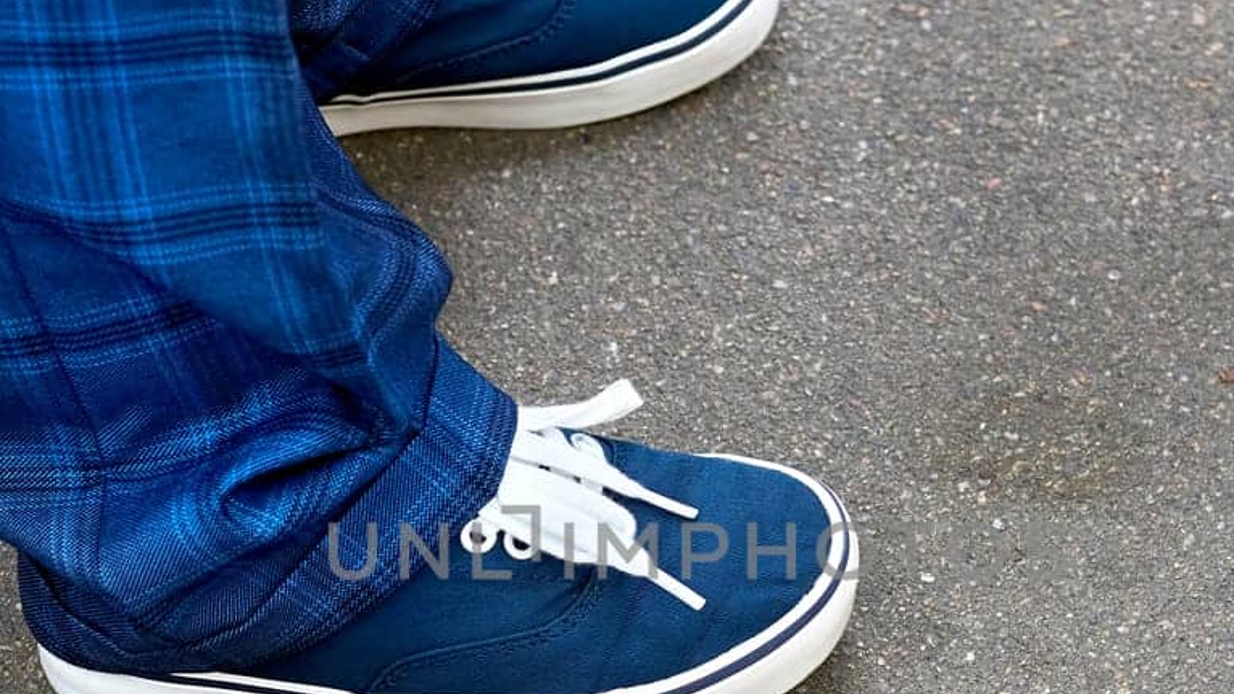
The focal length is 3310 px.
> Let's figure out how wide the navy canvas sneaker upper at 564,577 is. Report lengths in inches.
around 3.8 in
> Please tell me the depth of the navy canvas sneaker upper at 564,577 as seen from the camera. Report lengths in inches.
around 44.6 in
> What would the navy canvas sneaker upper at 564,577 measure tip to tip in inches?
around 10.9 in
